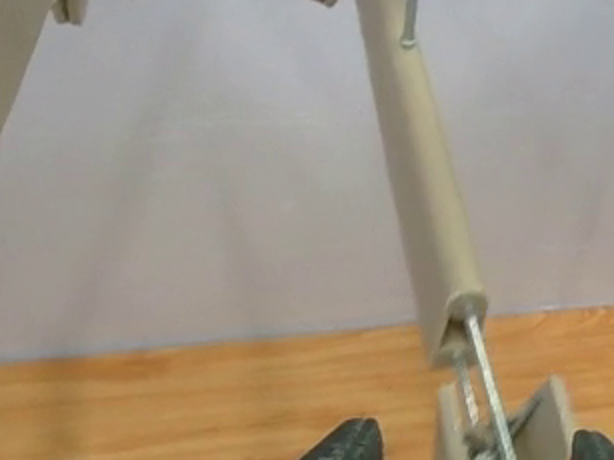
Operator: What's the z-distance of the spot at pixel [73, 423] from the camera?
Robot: Roughly 736 millimeters
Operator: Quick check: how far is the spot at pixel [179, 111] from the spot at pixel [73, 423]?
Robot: Roughly 279 millimeters
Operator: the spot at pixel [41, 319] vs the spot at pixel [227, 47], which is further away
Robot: The spot at pixel [41, 319]
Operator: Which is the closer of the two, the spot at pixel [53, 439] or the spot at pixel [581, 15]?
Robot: The spot at pixel [581, 15]
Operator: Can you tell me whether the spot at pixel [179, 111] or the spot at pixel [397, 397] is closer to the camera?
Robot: The spot at pixel [179, 111]
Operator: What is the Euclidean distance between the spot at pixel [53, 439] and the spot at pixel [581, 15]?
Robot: Roughly 523 millimeters
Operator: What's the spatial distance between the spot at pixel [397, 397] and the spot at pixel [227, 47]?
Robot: Roughly 328 millimeters
